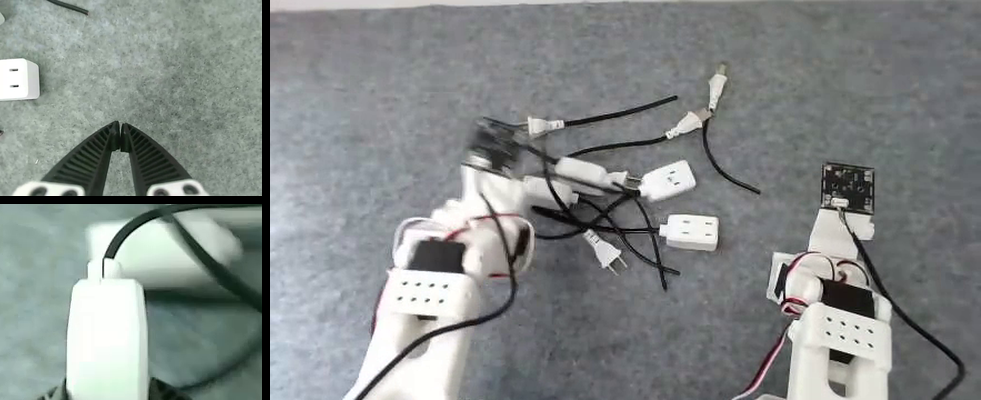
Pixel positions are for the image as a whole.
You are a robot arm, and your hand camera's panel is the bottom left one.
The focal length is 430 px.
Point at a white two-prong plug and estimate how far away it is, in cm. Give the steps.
Location: (107, 364)
Endpoints: (66, 362), (147, 362)
Span in the image = 147 - 66 = 81 px
Real span ≈ 2.3 cm
Depth = focal length * real span / span in the image = 430 * 2.3 / 81 = 12.2 cm
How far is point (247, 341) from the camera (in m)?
0.186
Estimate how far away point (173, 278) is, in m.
0.176
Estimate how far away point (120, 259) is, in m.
0.170
